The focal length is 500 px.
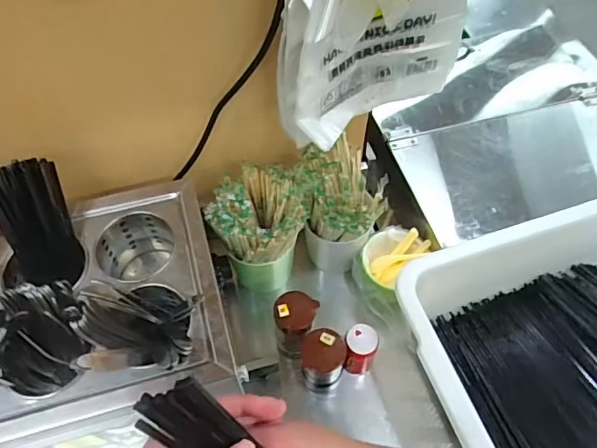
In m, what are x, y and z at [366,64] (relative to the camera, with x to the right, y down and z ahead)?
(0.089, -0.211, 0.664)

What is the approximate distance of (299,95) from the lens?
23.83 inches

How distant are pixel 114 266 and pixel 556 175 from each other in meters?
0.85

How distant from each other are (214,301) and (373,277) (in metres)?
0.30

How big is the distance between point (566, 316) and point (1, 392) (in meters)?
0.77

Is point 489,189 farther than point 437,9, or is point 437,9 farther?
point 489,189

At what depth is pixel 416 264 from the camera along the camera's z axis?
683mm

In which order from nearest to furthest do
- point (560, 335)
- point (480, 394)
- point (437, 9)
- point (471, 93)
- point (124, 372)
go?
point (124, 372) < point (437, 9) < point (480, 394) < point (560, 335) < point (471, 93)

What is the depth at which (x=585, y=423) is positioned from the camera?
691 millimetres

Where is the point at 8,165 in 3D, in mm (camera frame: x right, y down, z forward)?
(-357, -72, 620)

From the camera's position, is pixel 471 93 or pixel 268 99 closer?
pixel 268 99

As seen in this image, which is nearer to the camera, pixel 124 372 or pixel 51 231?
pixel 124 372

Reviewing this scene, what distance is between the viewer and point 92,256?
637 mm

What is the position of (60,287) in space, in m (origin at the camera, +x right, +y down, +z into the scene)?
(-0.260, 0.069, 0.550)

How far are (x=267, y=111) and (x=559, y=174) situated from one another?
64.0 cm

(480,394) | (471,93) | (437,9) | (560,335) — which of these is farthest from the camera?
(471,93)

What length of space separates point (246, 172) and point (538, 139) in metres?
0.67

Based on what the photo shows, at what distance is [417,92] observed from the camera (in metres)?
0.72

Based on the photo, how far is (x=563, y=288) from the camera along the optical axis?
0.81 m

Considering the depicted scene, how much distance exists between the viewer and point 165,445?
35.1cm

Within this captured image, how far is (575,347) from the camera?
2.470ft

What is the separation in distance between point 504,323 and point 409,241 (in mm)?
194

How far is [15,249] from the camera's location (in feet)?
2.10
